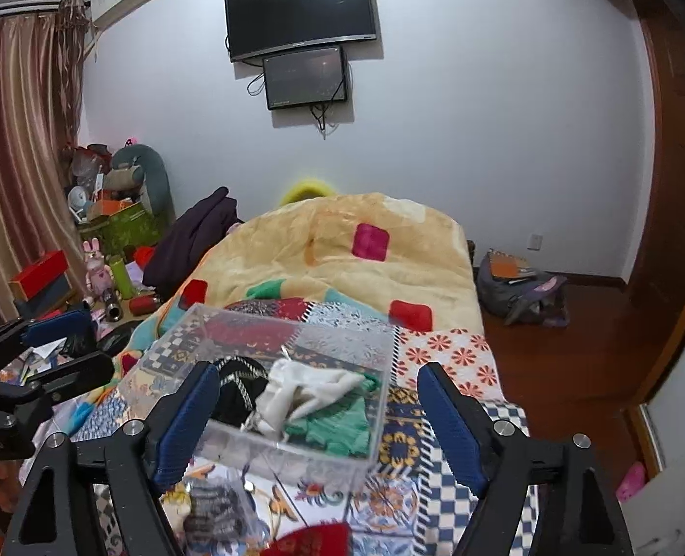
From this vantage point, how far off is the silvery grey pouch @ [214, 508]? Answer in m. Around 0.177m.
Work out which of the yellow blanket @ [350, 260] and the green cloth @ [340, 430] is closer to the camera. That's the green cloth.
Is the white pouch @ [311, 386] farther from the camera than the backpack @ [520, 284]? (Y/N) N
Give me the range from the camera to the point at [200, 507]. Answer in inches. It's about 6.8in away.
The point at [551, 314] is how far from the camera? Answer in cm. The camera is 120.1cm from the point at [551, 314].
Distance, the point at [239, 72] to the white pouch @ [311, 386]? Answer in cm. My estimate is 161.8cm.
